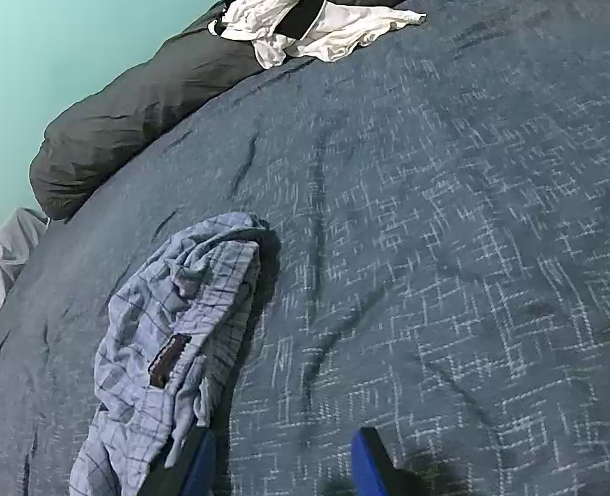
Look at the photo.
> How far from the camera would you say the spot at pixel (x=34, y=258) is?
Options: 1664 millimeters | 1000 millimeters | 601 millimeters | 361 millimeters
1000 millimeters
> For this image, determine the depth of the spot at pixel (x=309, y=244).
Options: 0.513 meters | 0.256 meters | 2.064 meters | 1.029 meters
0.256 meters
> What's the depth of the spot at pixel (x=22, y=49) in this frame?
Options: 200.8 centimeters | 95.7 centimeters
95.7 centimeters
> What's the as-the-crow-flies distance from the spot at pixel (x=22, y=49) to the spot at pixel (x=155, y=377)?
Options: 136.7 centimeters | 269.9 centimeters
136.7 centimeters
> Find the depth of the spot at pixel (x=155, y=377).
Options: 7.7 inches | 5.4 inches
7.7 inches
